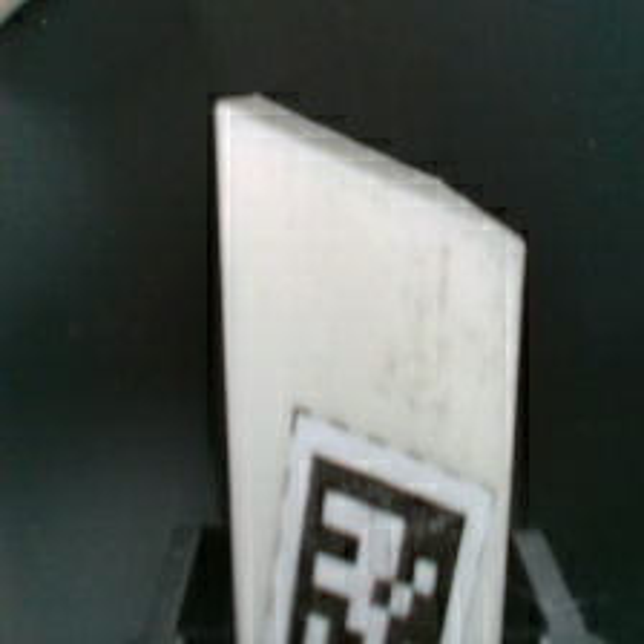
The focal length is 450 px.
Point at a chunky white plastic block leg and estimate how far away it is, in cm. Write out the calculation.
Pixel: (372, 311)
Edge pixels: (228, 370), (516, 370)
Apparent size = 516 - 228 = 288 px
Physical size ~ 3.4 cm
Depth = focal length * physical size / apparent size = 450 * 3.4 / 288 = 5.3 cm
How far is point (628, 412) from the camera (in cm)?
9.6
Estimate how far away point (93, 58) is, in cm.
8.0
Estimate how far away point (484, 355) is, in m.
0.05
